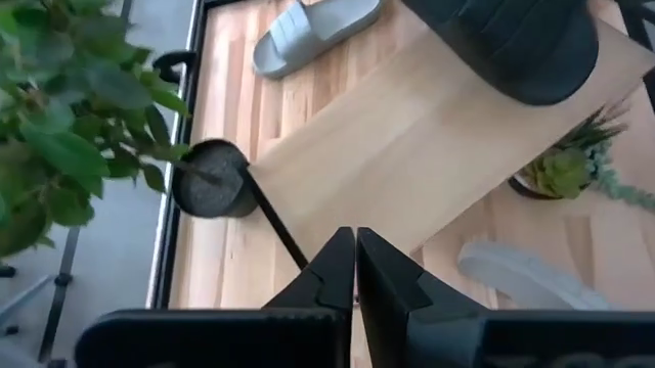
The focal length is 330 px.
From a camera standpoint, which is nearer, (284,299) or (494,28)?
(284,299)

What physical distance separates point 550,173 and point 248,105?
49.4 cm

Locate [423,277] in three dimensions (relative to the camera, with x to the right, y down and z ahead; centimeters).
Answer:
(2.0, 1.9, 7.0)

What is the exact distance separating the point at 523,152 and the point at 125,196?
202.4 centimetres

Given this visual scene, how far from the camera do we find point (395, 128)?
14.77 inches

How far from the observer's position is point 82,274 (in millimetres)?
1776

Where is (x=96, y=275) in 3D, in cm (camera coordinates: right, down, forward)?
(-124.6, 47.3, 175.2)

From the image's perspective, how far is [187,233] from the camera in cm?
57.2

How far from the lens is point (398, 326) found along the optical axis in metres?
0.063

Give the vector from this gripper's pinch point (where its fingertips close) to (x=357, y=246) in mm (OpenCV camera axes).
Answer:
(-3, -3, -19)

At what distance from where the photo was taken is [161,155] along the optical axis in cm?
29.2

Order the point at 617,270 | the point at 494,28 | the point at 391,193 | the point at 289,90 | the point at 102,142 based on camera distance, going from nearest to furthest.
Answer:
the point at 102,142
the point at 494,28
the point at 391,193
the point at 617,270
the point at 289,90

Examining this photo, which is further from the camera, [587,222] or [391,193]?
[587,222]

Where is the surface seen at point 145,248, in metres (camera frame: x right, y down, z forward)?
(-0.963, 0.324, 1.721)

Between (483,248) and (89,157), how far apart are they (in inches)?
15.25

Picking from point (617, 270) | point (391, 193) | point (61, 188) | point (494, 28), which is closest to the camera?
point (61, 188)

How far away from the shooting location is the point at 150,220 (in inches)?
69.29

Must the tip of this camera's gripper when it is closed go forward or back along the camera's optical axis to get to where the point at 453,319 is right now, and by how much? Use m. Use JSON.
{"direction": "back", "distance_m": 0.066}

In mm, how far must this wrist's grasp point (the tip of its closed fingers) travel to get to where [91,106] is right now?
218

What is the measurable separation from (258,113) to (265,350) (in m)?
0.608

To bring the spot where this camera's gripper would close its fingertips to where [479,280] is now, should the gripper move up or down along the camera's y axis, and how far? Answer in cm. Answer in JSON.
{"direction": "down", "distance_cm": 10.5}

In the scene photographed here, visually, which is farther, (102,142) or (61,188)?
(102,142)

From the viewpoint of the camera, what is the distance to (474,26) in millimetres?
285

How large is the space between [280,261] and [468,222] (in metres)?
0.285

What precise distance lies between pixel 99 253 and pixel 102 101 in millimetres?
1955

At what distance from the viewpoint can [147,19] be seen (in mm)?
2152

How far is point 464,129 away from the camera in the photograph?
0.355 meters
